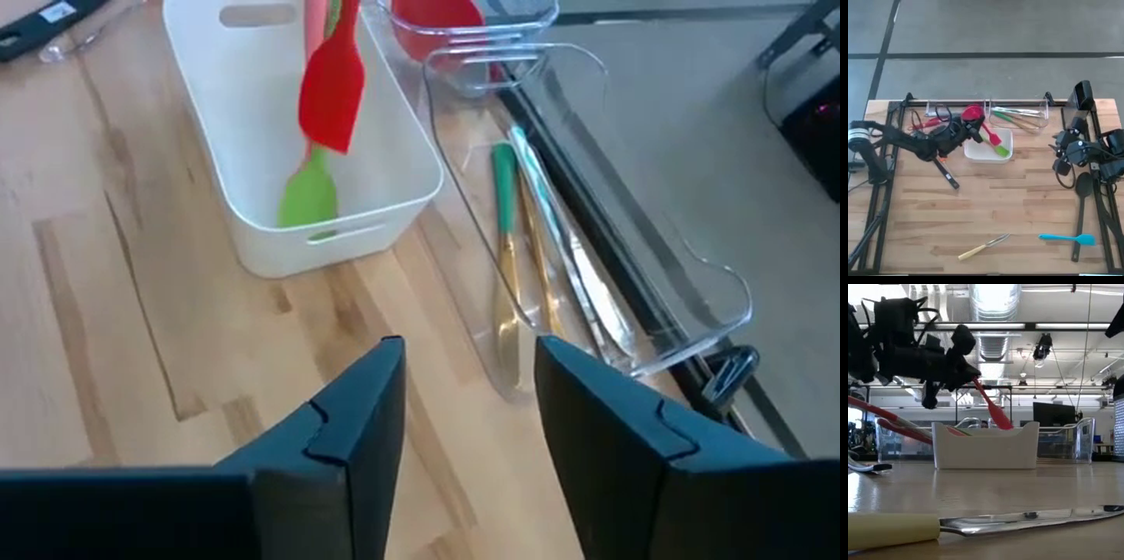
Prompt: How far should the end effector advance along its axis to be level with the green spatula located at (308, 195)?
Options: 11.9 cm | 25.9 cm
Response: 25.9 cm

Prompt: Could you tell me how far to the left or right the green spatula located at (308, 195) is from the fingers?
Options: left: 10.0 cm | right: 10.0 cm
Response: left: 10.0 cm

